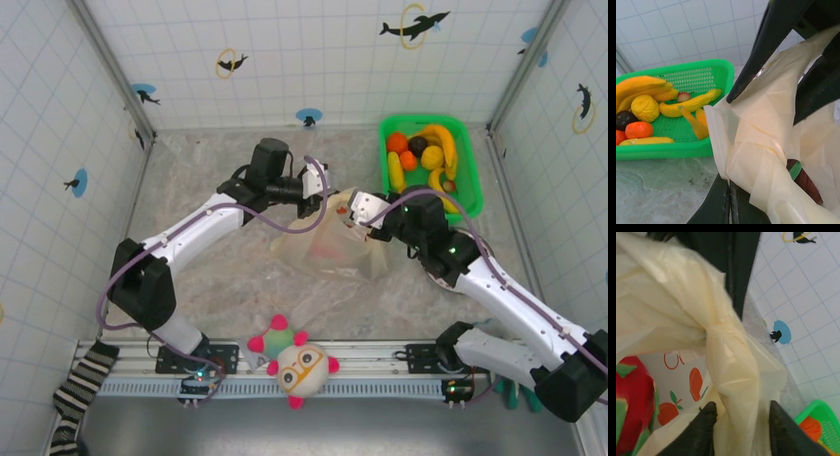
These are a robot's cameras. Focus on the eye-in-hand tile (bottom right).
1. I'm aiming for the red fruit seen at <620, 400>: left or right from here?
The answer is left.
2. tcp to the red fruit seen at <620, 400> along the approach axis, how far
Approx. 0.079 m.
